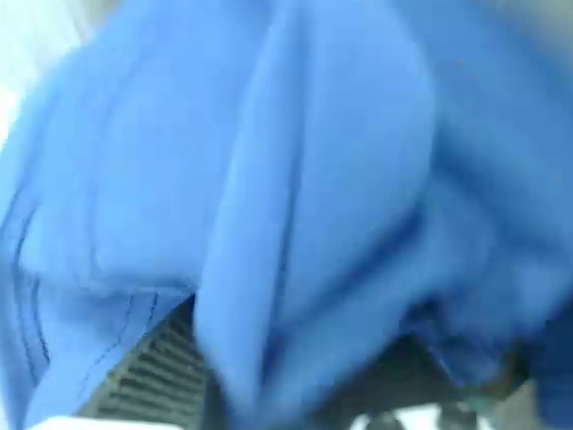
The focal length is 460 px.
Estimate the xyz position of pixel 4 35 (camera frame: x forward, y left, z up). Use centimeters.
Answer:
(17.5, 10.6, 6.8)

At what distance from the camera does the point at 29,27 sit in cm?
17.4

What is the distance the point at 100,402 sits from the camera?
8.2cm

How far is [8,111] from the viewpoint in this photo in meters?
0.18

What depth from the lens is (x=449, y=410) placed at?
0.08 m

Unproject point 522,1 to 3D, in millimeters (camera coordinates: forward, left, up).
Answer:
(162, -85, 77)

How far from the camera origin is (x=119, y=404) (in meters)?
0.08

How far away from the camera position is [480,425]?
0.07 metres

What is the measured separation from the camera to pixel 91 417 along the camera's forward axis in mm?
79

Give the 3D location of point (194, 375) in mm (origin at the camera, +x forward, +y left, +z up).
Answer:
(90, 18, -31)

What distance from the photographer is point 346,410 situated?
82 millimetres

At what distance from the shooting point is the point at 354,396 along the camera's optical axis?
0.276 ft
